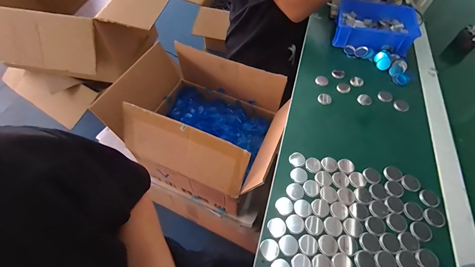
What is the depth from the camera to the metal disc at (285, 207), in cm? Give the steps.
Opposite edges: (284, 196), (284, 215)
Actual size across the line of sight ≈ 3.3 cm
Size in pixels = 215 - 196 = 19 px
Focal length ≈ 240 px
Distance from the camera = focal length * actual size / size in pixels = 240 * 3.3 / 19 = 41.7 cm
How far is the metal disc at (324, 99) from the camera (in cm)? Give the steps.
Opposite edges: (317, 99), (331, 99)
Actual size across the line of sight ≈ 3.4 cm
Size in pixels = 331 - 317 = 14 px
Distance from the camera = focal length * actual size / size in pixels = 240 * 3.4 / 14 = 58.3 cm
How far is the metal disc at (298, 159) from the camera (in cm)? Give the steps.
Opposite edges: (288, 159), (305, 159)
Actual size across the line of sight ≈ 3.4 cm
Size in pixels = 305 - 288 = 17 px
Distance from the camera = focal length * actual size / size in pixels = 240 * 3.4 / 17 = 48.0 cm
